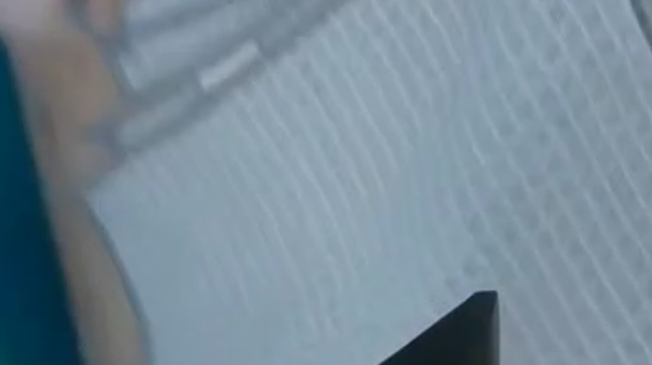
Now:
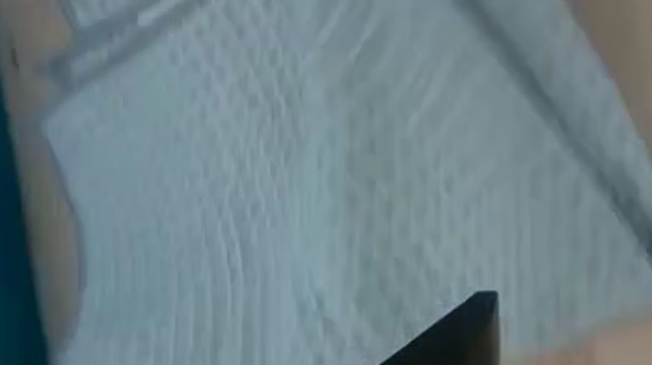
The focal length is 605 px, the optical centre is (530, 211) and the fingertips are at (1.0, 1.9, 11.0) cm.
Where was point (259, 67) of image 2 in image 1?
[342, 125]
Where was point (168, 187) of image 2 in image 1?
[242, 249]
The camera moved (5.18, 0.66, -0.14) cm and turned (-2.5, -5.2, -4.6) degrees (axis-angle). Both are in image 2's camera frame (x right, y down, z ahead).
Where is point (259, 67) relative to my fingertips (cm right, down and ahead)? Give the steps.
Match in image 1: (342, 125)
Lens distortion: small
Corrected for the turn = (342, 125) rotated by (2.5, 5.2, 4.6) degrees = (408, 88)
Disparity in x = 408 − 259 = 149 px
Pixels from centre = 408 − 530 = -122 px
Depth = (focal length × move right − pixels from centre × move ahead) ÷ disparity = (605 × 5.18 − (-122) × (-0.14)) ÷ 149 = (3133.9 − 17.08) ÷ 149 = 3116.82 ÷ 149 = 20.9 cm
Right of the camera = (x − centre x) × depth ÷ focal length = (259 − 530) × 20.9 ÷ 605 = -9.4 cm
Down from the camera = (y − centre y) × depth ÷ focal length = (67 − 211) × 20.9 ÷ 605 = -5.0 cm
Offset = (right, down, depth) − fingertips = (-9.4, -5.0, 20.9) − (1.0, 1.9, 11.0) = (-10.4, -6.9, 9.9) cm
Between the fingers? no
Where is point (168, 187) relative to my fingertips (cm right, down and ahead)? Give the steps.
Match in image 1: (242, 249)
Lens distortion: small
Corrected for the turn = (242, 249) rotated by (2.5, 5.2, 4.6) degrees = (306, 201)
Disparity in x = 306 − 168 = 138 px
Pixels from centre = 306 − 530 = -224 px
Depth = (focal length × move right − pixels from centre × move ahead) ÷ disparity = (605 × 5.18 − (-224) × (-0.14)) ÷ 138 = (3133.9 − 31.36) ÷ 138 = 3102.54 ÷ 138 = 22.5 cm
Right of the camera = (x − centre x) × depth ÷ focal length = (168 − 530) × 22.5 ÷ 605 = -13.5 cm
Down from the camera = (y − centre y) × depth ÷ focal length = (187 − 211) × 22.5 ÷ 605 = -0.9 cm
Offset = (right, down, depth) − fingertips = (-13.5, -0.9, 22.5) − (1.0, 1.9, 11.0) = (-14.5, -2.8, 11.5) cm
Between the fingers? no
